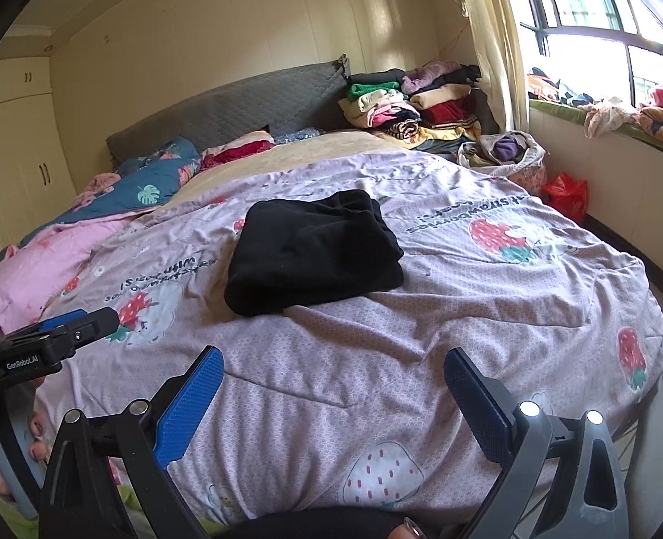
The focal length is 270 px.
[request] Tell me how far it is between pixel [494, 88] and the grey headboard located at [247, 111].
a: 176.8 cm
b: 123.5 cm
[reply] a
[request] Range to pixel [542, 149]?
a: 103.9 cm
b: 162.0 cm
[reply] a
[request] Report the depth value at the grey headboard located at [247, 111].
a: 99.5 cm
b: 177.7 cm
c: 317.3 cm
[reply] b
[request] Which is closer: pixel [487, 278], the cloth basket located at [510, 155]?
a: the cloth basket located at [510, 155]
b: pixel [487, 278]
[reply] b
